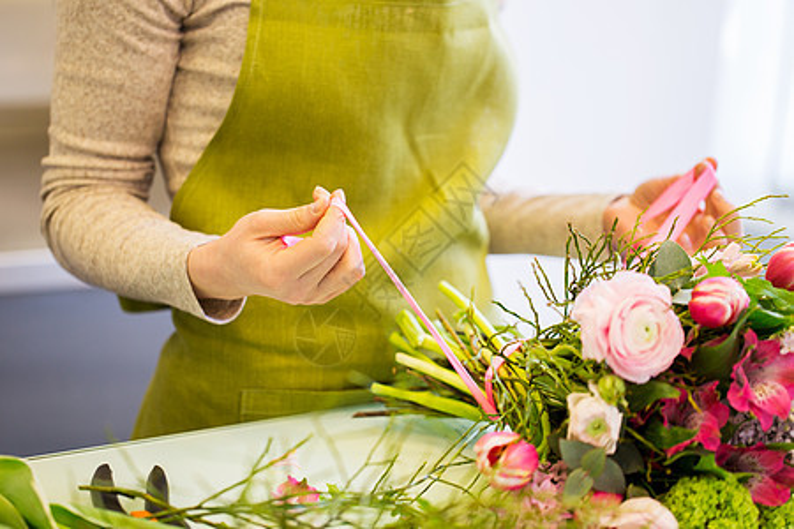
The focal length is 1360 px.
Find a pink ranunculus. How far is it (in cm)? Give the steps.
Location: (629, 325)
Edges: (591, 284), (667, 367)
Size in the image = √((667 − 591)² + (367 − 284)²) = 113 px
Actual size ≈ 6.0 cm
Depth = focal length × actual size ÷ size in the image = 1360 × 6.0 ÷ 113 = 72.2 cm
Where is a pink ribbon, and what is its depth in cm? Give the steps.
Location: (422, 318)
Edges: (334, 198), (496, 417)
Size in the image = √((496 − 334)² + (417 − 198)²) = 272 px
Actual size ≈ 17.4 cm
Depth = focal length × actual size ÷ size in the image = 1360 × 17.4 ÷ 272 = 87.0 cm
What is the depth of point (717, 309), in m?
0.740
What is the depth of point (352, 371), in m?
1.032
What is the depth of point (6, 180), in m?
1.217
